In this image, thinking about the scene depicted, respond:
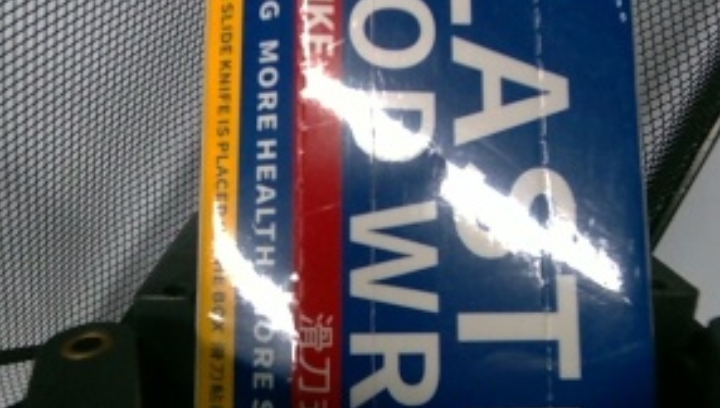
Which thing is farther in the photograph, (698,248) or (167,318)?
(698,248)

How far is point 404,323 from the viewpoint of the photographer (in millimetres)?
56

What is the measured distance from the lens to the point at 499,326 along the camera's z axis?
0.056 metres

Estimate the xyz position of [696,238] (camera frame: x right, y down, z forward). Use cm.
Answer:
(11.7, 1.2, 19.3)

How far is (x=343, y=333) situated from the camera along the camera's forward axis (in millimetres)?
56

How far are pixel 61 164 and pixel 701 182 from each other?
268mm

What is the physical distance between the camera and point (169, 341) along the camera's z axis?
0.072 meters

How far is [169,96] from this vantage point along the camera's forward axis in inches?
9.72

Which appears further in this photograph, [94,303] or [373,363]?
[94,303]

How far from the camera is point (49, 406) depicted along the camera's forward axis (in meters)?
0.058

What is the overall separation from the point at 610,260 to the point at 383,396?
0.090ft

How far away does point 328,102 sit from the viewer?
0.190 feet

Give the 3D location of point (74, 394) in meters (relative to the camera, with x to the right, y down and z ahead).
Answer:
(-0.032, 0.021, 0.060)

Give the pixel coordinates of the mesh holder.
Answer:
(13, 124)

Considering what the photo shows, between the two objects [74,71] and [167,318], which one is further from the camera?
[74,71]

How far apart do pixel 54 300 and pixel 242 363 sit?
230 millimetres

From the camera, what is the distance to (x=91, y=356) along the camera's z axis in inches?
2.64

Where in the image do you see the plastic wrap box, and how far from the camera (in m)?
(441,210), 0.057 m

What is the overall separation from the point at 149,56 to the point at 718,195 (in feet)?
0.787
